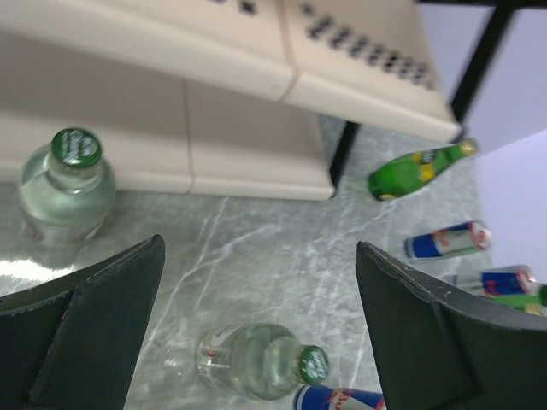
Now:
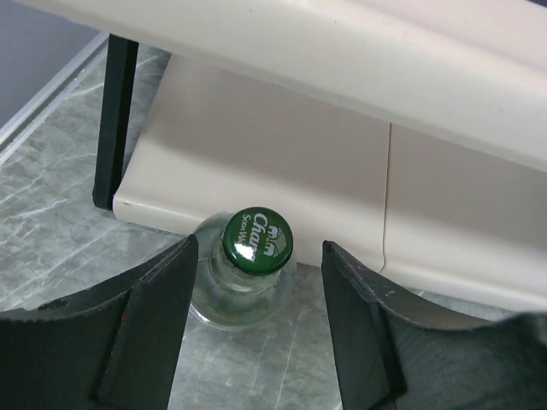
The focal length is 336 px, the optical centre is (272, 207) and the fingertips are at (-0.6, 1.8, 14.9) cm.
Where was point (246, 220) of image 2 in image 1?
[65, 135]
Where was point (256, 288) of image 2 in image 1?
[87, 186]
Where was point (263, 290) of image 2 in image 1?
[92, 188]
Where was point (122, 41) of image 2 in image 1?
out of view
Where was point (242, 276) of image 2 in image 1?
[72, 173]
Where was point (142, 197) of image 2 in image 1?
out of view
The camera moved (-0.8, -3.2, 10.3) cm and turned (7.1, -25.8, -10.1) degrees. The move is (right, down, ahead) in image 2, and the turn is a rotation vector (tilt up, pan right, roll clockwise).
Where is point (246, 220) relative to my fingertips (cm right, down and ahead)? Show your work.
In image 1: (65, 135)
Lens distortion: small
Without the rotation = (65, 135) rotated by (-7.1, 25.8, 10.1) degrees = (249, 168)
Disparity in y = 168 - 220 = -52 px
Pixels from centre = 168 - 207 = -39 px
Depth = (focal length · move down - pixels from centre · move ahead) / disparity = (336 · (-3.2) - (-39) · 10.3) / (-52) = (-1075.2 - (-401.7)) / (-52) = -673.5 / (-52) = 13.0 cm
Right of the camera = (x - centre x) · depth / focal length = (246 - 272) · 13.0 / 336 = -1.0 cm
Down from the camera = (y - centre y) · depth / focal length = (220 - 207) · 13.0 / 336 = 0.5 cm
Offset = (right, down, depth) - fingertips = (-1.0, 0.5, 13.0) - (-0.6, 1.8, 14.9) = (-0.4, -1.3, -1.9) cm
Between the fingers? no
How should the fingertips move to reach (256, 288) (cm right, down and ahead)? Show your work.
In image 1: (87, 186)
Lens distortion: small
Without the rotation = (87, 186) rotated by (-7.1, 25.8, 10.1) degrees = (256, 212)
Disparity in y = 212 - 288 = -76 px
Pixels from centre = 212 - 207 = 5 px
Depth = (focal length · move down - pixels from centre · move ahead) / disparity = (336 · (-3.2) - 5 · 10.3) / (-76) = (-1075.2 - 51.5) / (-76) = -1126.7 / (-76) = 14.8 cm
Right of the camera = (x - centre x) · depth / focal length = (256 - 272) · 14.8 / 336 = -0.7 cm
Down from the camera = (y - centre y) · depth / focal length = (288 - 207) · 14.8 / 336 = 3.6 cm
Offset = (right, down, depth) - fingertips = (-0.7, 3.6, 14.8) - (-0.6, 1.8, 14.9) = (-0.1, 1.8, -0.1) cm
Between the fingers? maybe
